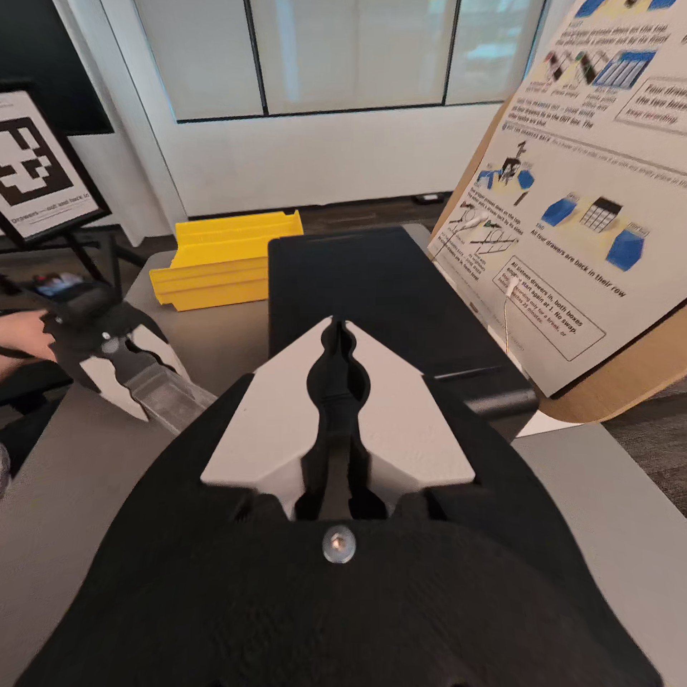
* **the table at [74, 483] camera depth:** 352 mm.
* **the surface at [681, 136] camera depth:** 196 mm.
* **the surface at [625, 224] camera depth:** 219 mm.
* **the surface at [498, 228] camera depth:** 333 mm.
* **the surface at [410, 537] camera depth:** 51 mm.
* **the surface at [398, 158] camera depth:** 2723 mm.
